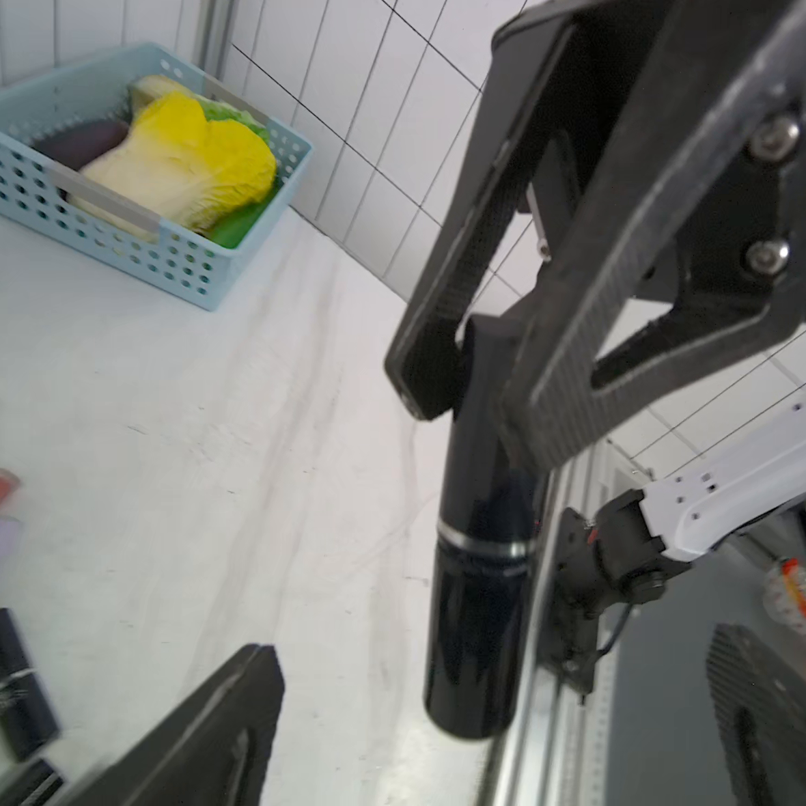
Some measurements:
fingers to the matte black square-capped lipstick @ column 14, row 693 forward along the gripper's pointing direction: 8.7 cm
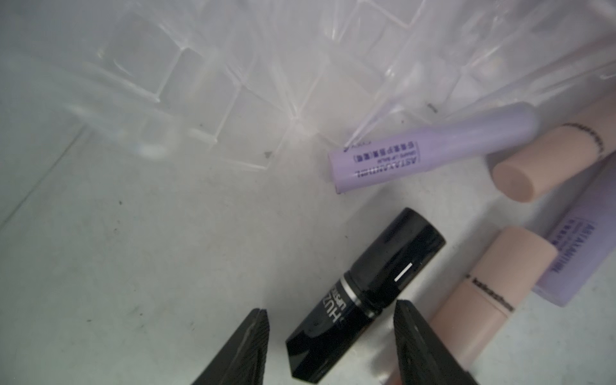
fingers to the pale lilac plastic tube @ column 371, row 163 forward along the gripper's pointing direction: 1.8 cm
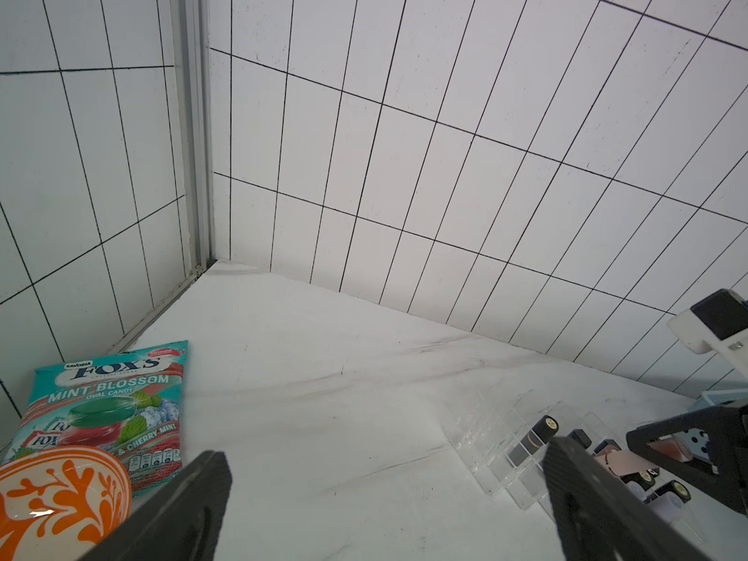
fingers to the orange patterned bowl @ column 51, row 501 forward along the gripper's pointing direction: 8.4 cm
